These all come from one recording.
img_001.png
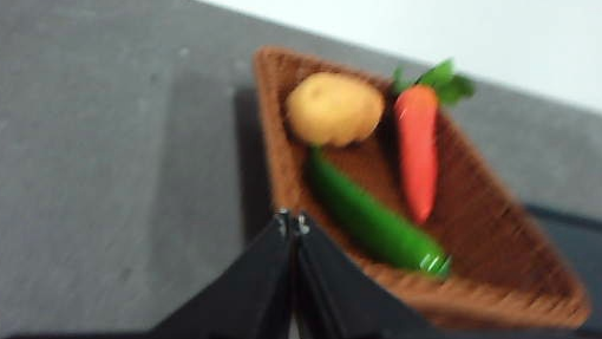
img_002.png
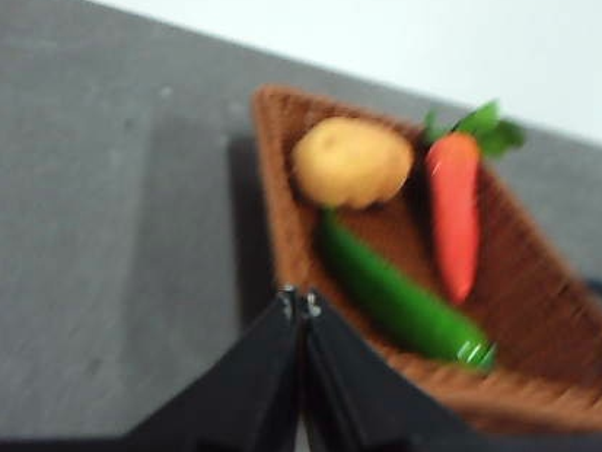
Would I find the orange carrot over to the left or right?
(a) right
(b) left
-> a
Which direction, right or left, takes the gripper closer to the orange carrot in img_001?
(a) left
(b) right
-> b
